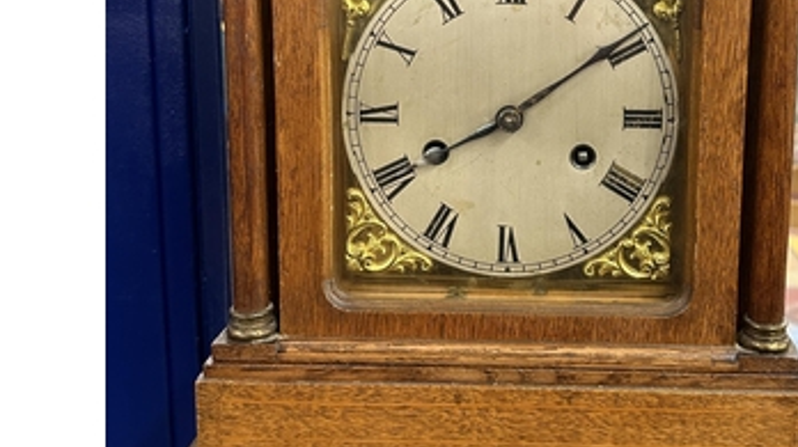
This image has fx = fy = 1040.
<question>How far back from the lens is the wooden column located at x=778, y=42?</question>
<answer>Depth: 58.6cm.</answer>
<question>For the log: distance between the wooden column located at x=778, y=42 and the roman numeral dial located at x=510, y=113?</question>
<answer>15.9cm or so.</answer>
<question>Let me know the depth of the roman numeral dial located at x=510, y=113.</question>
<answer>Roughly 60.8cm from the viewpoint.</answer>
